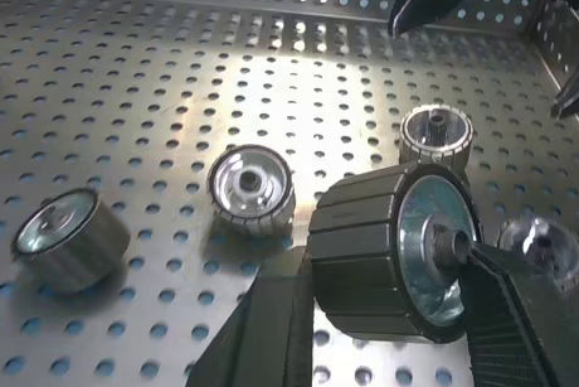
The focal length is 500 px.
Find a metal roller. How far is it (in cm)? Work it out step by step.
Location: (73, 240)
Opposite edges: (36, 274), (110, 210)
Span in pixels = √((110 − 36)² + (274 − 210)²) = 98 px
Actual span ≈ 3.3 cm
Depth = focal length × actual span / span in pixels = 500 × 3.3 / 98 = 16.8 cm
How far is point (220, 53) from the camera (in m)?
0.31
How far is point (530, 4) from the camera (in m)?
0.36
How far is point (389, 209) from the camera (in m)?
0.10
